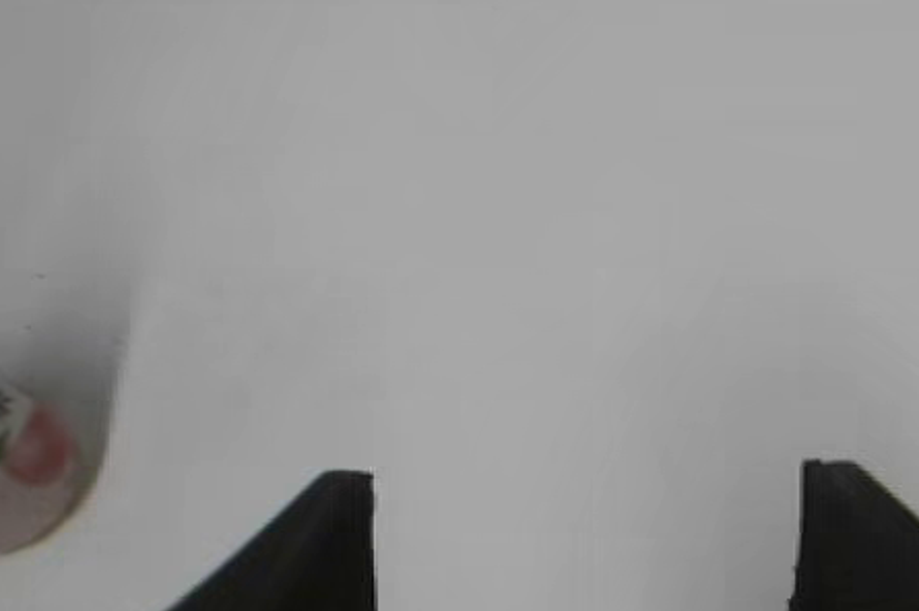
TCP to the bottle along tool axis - 232 mm
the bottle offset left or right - left by 213 mm
